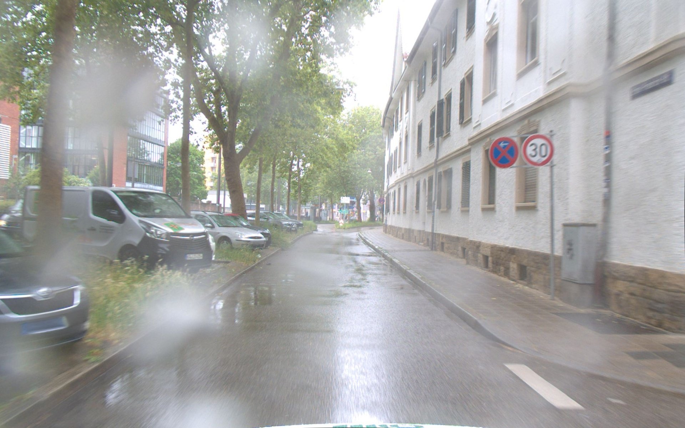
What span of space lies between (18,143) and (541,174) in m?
70.4

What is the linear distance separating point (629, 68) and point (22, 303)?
8.91 m

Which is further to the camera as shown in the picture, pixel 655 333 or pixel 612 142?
pixel 612 142

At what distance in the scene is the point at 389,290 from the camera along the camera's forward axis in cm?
1151

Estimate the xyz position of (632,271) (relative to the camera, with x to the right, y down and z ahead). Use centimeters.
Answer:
(436, 89, 885)

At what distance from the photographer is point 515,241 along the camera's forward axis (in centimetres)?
1375

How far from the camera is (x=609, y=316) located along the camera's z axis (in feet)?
27.0

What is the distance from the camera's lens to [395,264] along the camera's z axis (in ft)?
64.2

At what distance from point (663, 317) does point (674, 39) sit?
12.0ft

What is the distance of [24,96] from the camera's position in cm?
3156

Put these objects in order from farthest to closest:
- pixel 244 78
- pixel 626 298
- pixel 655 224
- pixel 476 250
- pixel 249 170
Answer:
1. pixel 249 170
2. pixel 244 78
3. pixel 476 250
4. pixel 626 298
5. pixel 655 224

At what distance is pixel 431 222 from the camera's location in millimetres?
27245

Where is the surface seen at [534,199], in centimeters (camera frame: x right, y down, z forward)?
(405, -24, 1251)

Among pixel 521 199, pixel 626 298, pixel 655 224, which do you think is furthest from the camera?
pixel 521 199

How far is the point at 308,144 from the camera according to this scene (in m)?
43.9

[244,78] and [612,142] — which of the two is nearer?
[612,142]

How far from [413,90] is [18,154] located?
54.4m

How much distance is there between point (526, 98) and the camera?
42.7 ft

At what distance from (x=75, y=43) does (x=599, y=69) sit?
9.07m

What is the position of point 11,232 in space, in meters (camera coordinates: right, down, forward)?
(-3.12, 0.19, 5.34)

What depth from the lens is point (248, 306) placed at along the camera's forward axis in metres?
9.15

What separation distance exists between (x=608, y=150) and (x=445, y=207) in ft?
46.7
